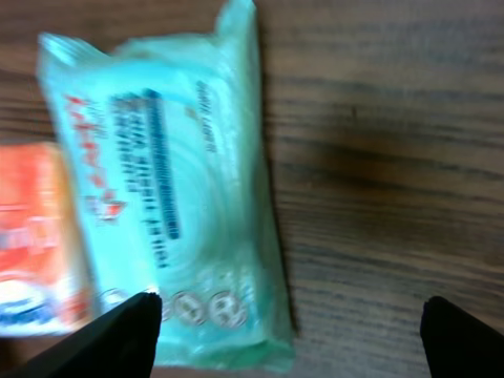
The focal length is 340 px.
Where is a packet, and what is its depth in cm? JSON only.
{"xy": [154, 104], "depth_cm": 10.8}
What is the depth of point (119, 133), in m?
0.112
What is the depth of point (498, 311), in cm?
11.9
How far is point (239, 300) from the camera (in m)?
0.117
